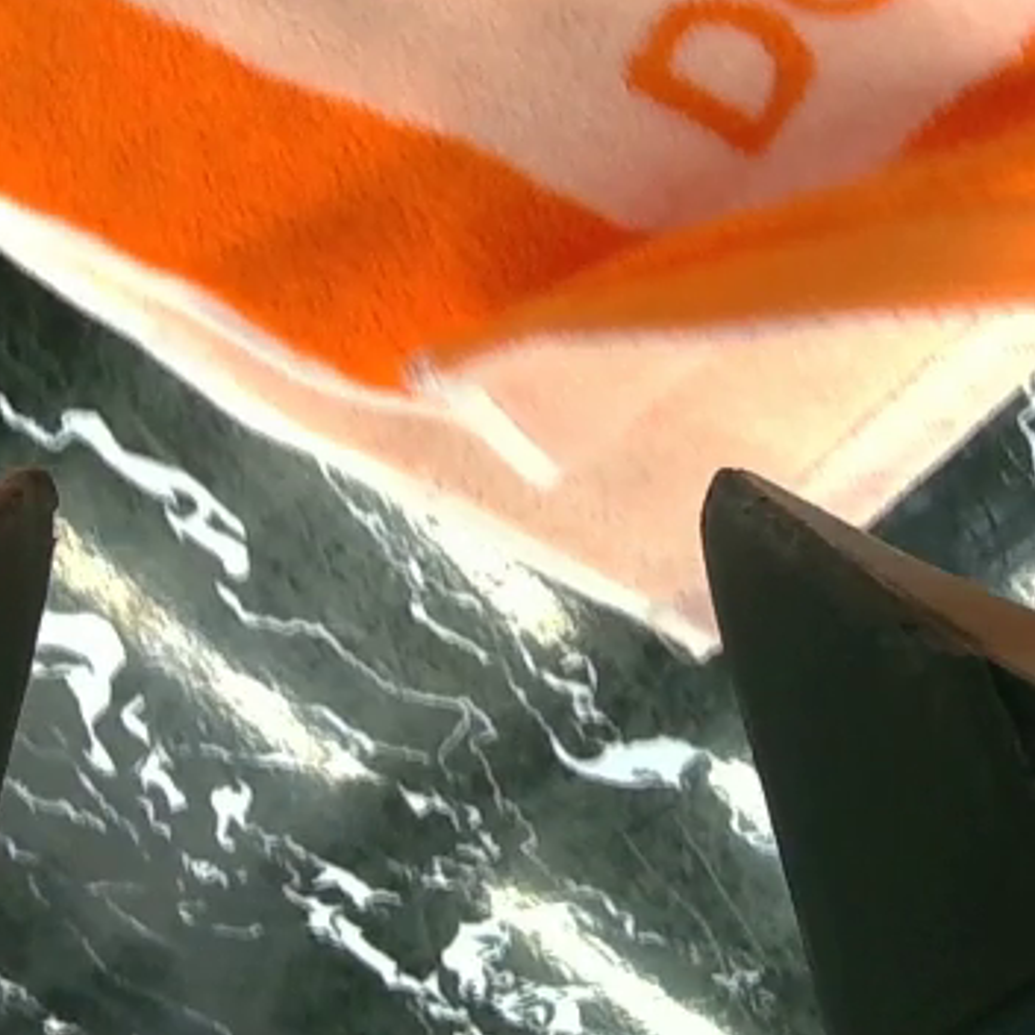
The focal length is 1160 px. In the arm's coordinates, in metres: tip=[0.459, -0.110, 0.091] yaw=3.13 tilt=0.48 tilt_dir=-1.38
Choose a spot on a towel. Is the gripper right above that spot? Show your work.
Towel: pixel (595, 72)
Spot straight below the gripper: (412, 327)
Offset right in the image ≈ 0.029 m
Offset up in the image ≈ 0.044 m
Image right, in the arm's axes = (cos(yaw), sin(yaw)) = (cos(3.13), sin(3.13)) = (-1.000, 0.012)
Image up, in the arm's axes = (-sin(yaw), cos(yaw)) = (-0.012, -1.000)
Move = offset right × image right + offset up × image up = 0.029 × (-1.000, 0.012) + 0.044 × (-0.012, -1.000) = (-0.030, -0.044) m
New position = tip + move = (0.459, -0.110) + (-0.030, -0.044) = (0.429, -0.154) m
Distance to move = √((-0.030)² + (-0.044)²) = 0.053 m
Lined up (within 0.02 m)? 0.053 ≥ 0.02, so no
